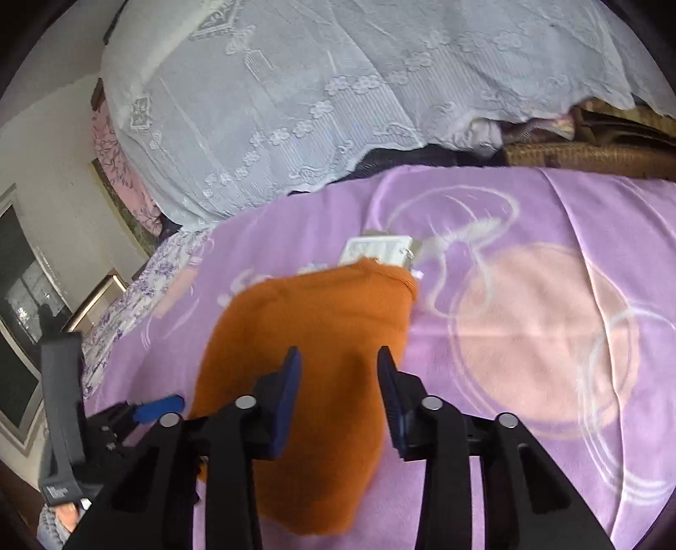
1. Say which is more distant from the camera: the point at <286, 245> or the point at <254, 348>.
point at <286, 245>
2. Could you estimate how far the point at <515, 108> is from the camera? Give it in cm. Digits only.
26.9
3. Need the farther of the point at <183, 257> and the point at <464, 162> from the camera.
point at <183, 257>
